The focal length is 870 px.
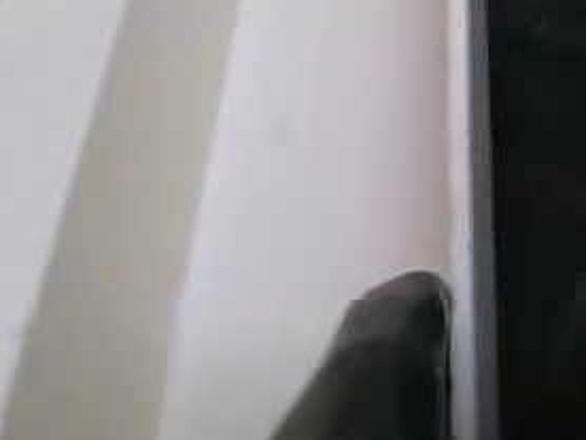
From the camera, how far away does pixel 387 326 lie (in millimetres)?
81

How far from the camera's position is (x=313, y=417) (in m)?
0.072

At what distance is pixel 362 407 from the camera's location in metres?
0.071

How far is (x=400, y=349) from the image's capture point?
7.7 cm
